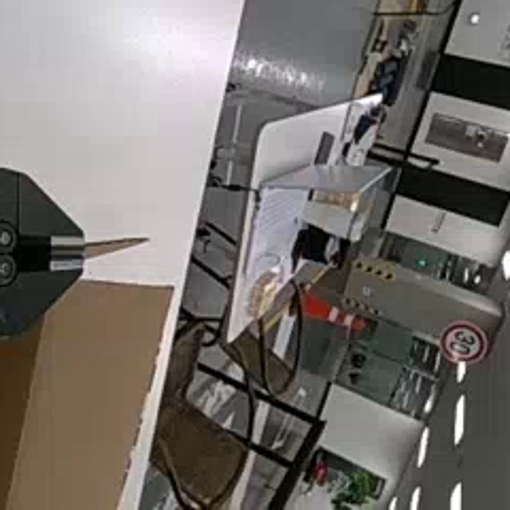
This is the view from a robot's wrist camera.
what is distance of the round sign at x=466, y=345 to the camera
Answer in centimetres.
473.5
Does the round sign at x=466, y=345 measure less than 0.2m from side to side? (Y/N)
N
